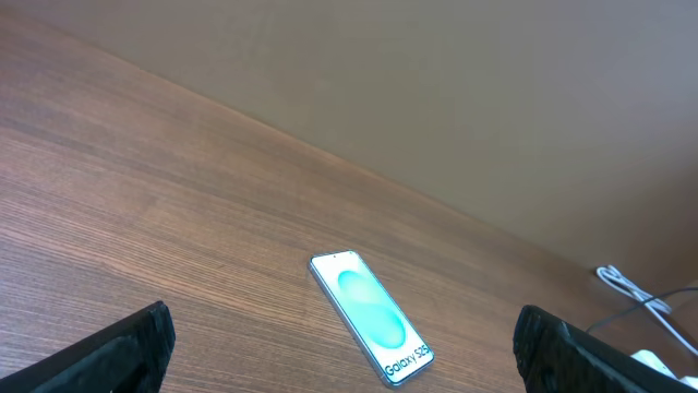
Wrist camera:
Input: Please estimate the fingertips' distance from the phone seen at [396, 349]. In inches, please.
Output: 10.1 inches
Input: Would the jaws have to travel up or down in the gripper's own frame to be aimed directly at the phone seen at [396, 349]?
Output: down
